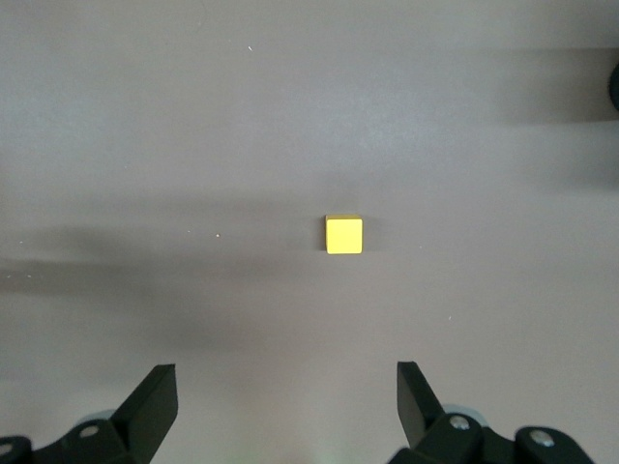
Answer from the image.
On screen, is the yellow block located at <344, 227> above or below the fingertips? above
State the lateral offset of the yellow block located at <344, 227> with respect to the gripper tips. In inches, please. right by 2.4 in
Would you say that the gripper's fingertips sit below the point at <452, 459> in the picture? no
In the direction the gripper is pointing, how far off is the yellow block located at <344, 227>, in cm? 36.8 cm
